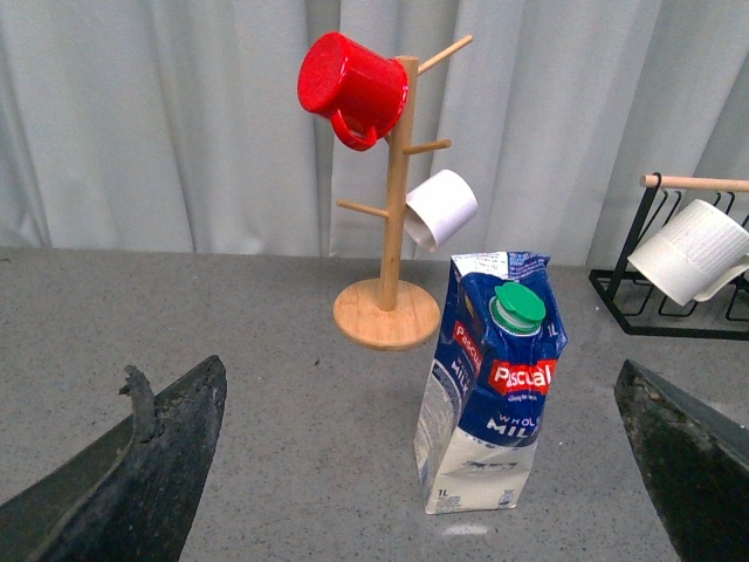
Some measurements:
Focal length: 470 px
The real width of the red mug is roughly 9.4 cm.
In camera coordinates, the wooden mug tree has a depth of 56.2 cm.
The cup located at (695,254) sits 50.1 cm from the camera.
